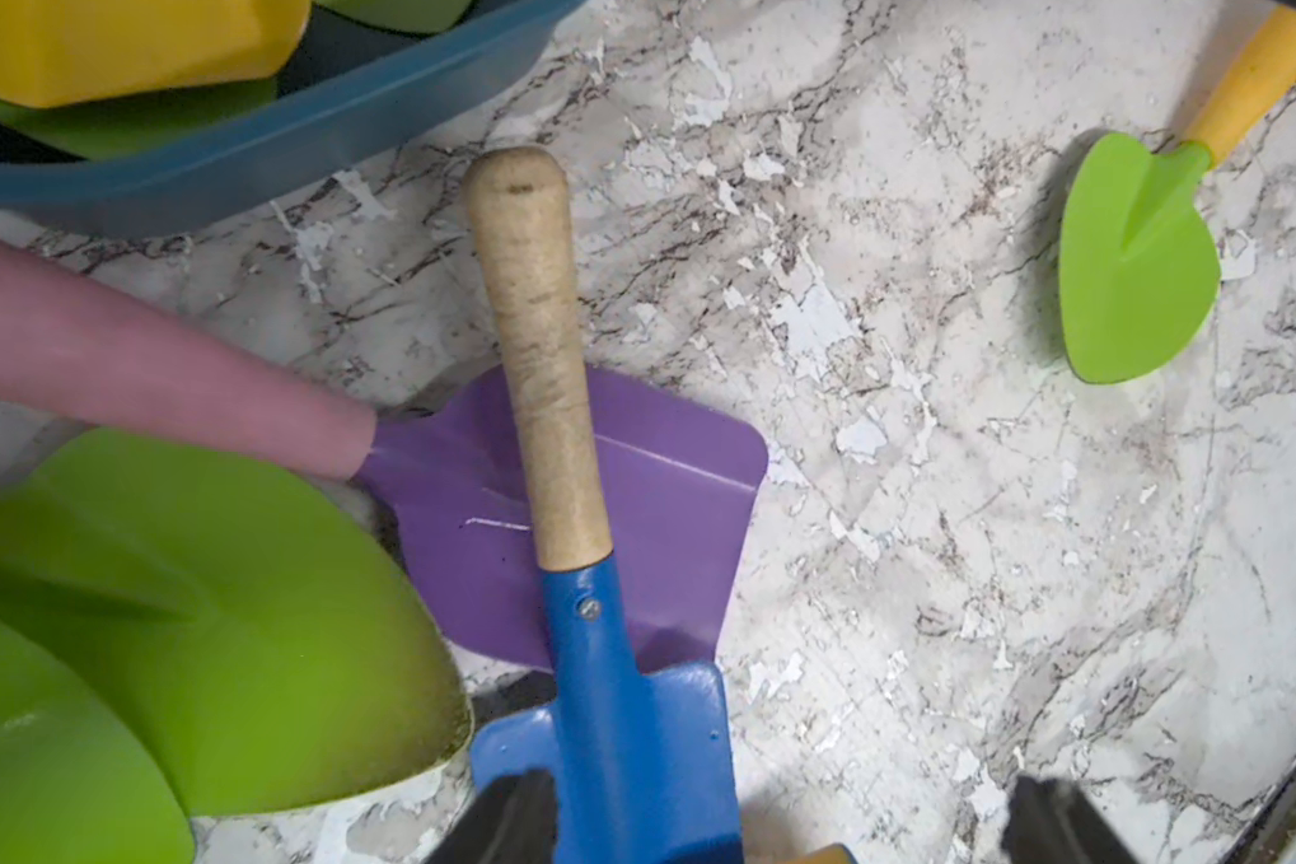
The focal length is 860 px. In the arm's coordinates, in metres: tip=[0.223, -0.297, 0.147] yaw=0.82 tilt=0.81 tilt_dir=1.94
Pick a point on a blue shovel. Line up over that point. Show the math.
Blue shovel: at (627, 736)
Going straight down, the gripper lands at: (568, 682)
Offset right in the picture ≈ 0.015 m
Offset up in the picture ≈ -0.013 m
Picture right, in the arm's axes = (cos(yaw), sin(yaw)) = (cos(0.82), sin(0.82)) = (0.682, 0.731)
Picture up, in the arm's axes = (-sin(yaw), cos(yaw)) = (-0.731, 0.682)
Move = offset right × picture right + offset up × picture up = 0.015 × (0.682, 0.731) + (-0.013) × (-0.731, 0.682) = (0.020, 0.002) m
Goal = tip + move = (0.223, -0.297) + (0.020, 0.002) = (0.243, -0.295) m
Distance to move = √(0.020² + 0.002²) = 0.02010 m
Already lined up (within 0.02 m)? 0.02010 ≥ 0.02, so no
